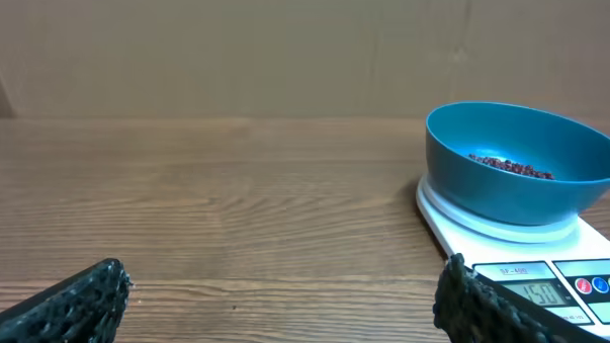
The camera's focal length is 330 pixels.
how much do we translate the arm in the plane at right angles to the fingers to target the display
Use m.
right 0.205 meters, then down 0.138 meters
Are my finger tips less than 0.71 meters off from the blue bowl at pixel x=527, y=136? Yes or no?
yes
I need the distance from the fingertips to the scale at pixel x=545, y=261. Use m.
roughly 0.302 meters
How far does the hand have to reach forward to get level with the display? Use m.
roughly 0.120 meters
